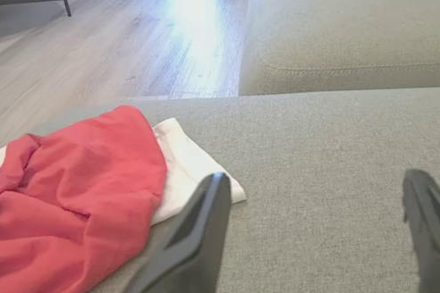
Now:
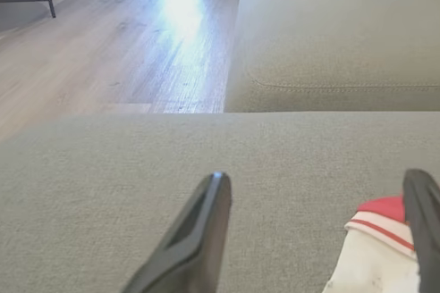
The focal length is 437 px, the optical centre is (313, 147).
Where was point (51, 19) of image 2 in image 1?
[67, 17]
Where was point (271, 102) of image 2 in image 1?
[283, 85]
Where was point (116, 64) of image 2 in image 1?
[132, 59]
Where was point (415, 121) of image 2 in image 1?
[425, 96]
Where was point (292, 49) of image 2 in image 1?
[303, 33]
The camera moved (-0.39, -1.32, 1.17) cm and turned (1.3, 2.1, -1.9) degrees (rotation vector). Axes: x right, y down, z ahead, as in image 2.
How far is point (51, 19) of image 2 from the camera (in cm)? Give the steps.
Same point in image 1: (67, 17)
Lens distortion: too large to triangulate
Depth by eye ~ 203.8 cm
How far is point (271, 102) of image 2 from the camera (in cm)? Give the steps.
Same point in image 1: (283, 85)
Lens distortion: small
Corrected for the turn = (283, 85) rotated by (-1.3, -2.1, 1.9) degrees = (269, 94)
Parallax in y = 94 - 102 = -8 px, too small to triangulate
Depth by eye ~ 64.0 cm
